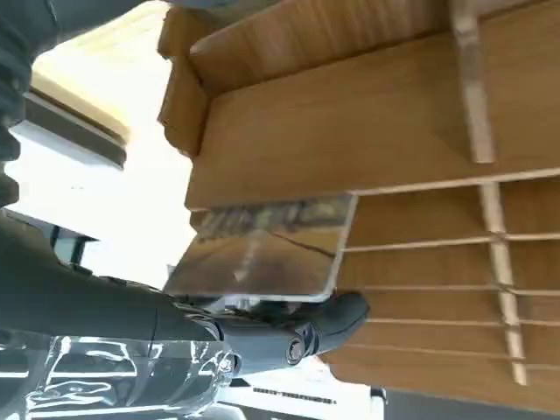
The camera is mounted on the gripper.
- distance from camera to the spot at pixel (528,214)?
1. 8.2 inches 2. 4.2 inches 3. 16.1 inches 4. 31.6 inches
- 2
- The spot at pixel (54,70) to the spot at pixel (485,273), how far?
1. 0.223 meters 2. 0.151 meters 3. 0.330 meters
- 1
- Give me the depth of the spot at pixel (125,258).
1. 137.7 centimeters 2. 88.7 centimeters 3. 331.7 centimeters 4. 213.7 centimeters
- 3
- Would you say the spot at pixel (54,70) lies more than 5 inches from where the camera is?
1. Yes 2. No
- 1
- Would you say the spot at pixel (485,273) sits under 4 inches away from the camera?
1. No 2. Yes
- 1
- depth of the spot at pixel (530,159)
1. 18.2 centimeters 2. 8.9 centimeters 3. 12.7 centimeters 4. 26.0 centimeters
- 2
